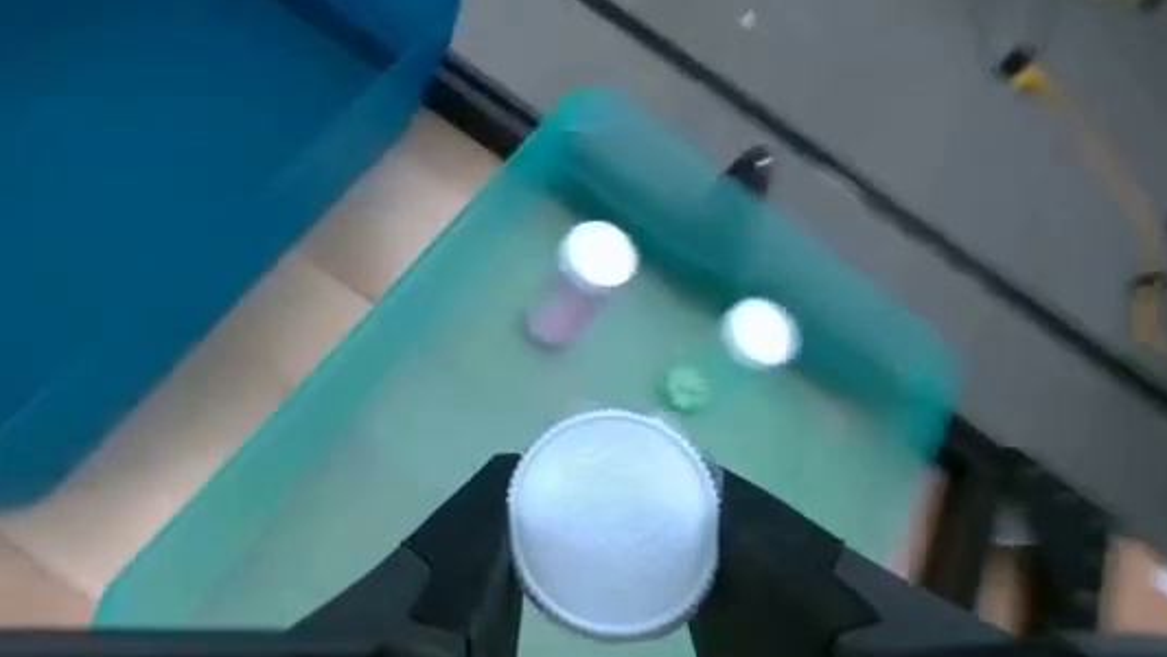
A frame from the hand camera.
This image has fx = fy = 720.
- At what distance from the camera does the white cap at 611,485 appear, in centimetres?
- 8.3 cm.
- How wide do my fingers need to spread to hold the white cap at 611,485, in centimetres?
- 2.5 cm.
